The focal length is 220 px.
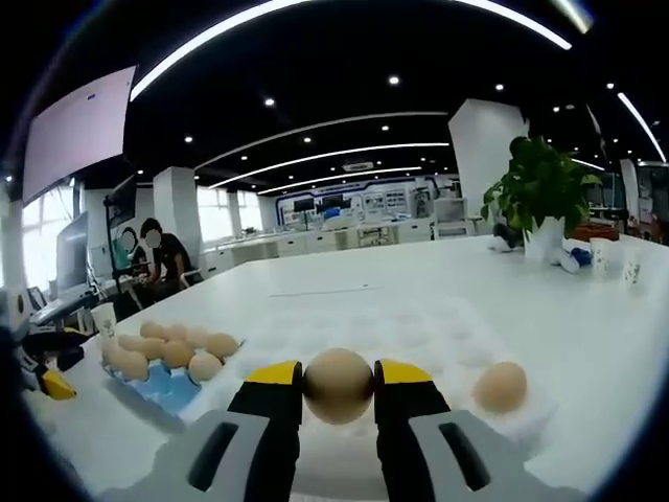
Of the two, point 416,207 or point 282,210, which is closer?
point 416,207

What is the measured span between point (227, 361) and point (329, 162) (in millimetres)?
5723

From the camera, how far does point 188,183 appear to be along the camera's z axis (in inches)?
146.18

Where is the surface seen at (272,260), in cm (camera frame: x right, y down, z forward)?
(-33.3, 0.8, 108.6)

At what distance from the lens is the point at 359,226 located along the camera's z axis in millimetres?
3060

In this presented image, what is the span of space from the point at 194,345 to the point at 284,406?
232 mm

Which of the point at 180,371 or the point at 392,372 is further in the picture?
the point at 180,371

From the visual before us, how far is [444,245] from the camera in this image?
2.837ft

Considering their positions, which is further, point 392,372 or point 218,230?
point 218,230

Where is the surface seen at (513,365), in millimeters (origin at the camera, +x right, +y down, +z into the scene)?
(123, 74, 104)

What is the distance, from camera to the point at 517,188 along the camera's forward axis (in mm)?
395

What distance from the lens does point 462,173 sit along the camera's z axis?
3.278 m

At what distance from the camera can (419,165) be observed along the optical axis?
519.0 centimetres

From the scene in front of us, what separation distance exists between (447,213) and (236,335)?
2983mm

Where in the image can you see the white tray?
[417, 333]

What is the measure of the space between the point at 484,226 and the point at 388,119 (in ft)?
9.206

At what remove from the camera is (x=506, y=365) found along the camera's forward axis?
0.352 ft

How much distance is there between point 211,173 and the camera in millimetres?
4677
